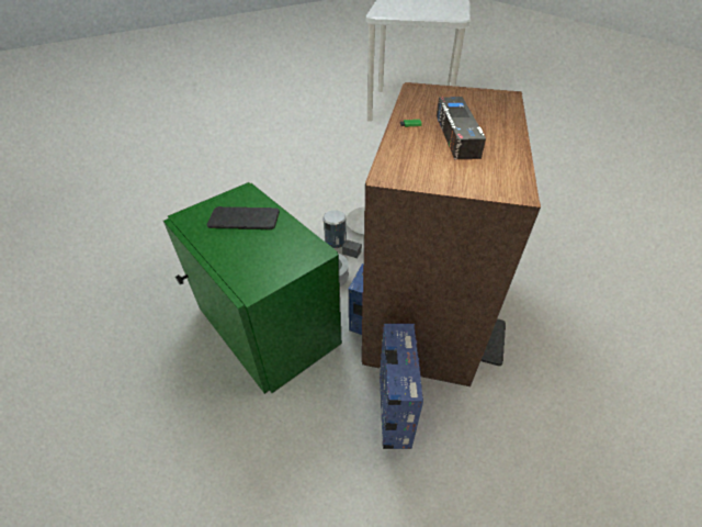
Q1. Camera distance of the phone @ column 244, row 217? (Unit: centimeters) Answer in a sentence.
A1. The scene depth at the phone @ column 244, row 217 is 93.4 cm.

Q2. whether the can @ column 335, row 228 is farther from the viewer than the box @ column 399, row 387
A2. Yes

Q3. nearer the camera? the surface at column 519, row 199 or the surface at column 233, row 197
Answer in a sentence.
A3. In this photo, of the surface at column 519, row 199 and the surface at column 233, row 197, the one closer to the camera is the surface at column 519, row 199.

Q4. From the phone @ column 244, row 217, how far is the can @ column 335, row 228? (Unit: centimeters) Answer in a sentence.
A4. As the crow flies, the phone @ column 244, row 217 to the can @ column 335, row 228 is 40.5 cm.

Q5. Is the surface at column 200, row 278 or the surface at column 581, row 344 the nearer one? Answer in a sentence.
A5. In the depth comparison of the surface at column 200, row 278 and the surface at column 581, row 344, the closer one is the surface at column 200, row 278.

